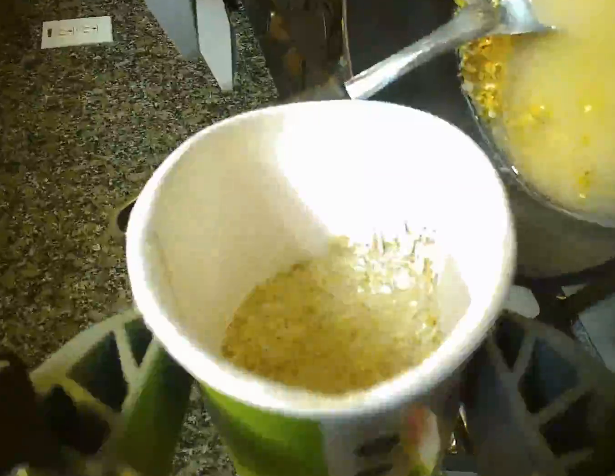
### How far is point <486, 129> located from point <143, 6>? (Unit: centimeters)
74.8 cm

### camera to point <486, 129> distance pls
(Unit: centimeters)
17.8 cm

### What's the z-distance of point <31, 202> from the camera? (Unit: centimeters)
51.8 cm

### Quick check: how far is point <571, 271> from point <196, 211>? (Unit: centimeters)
8.8 cm

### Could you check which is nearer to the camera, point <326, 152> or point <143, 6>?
point <326, 152>

